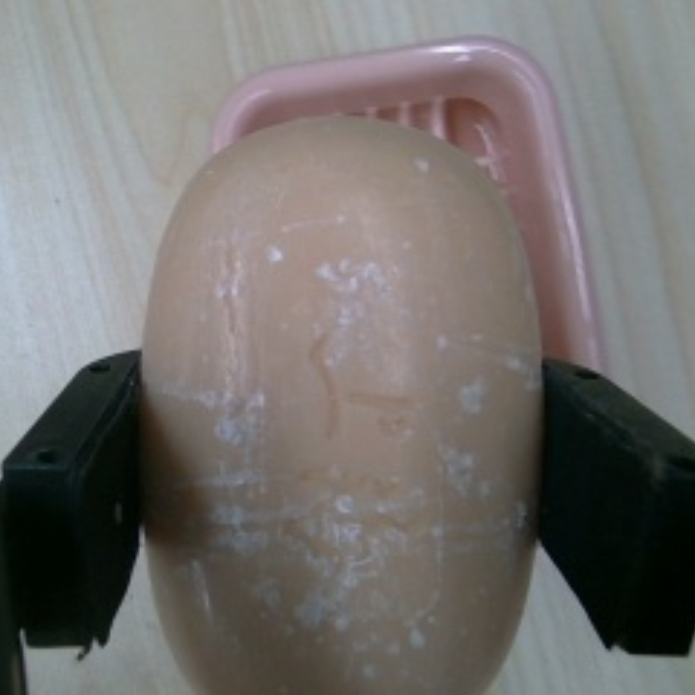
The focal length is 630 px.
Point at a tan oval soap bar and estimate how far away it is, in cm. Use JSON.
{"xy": [343, 369], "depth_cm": 7.3}
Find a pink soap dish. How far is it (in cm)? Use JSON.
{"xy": [461, 88], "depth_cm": 15.4}
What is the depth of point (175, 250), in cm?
8.1
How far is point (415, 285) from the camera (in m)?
0.074
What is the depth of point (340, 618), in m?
0.071
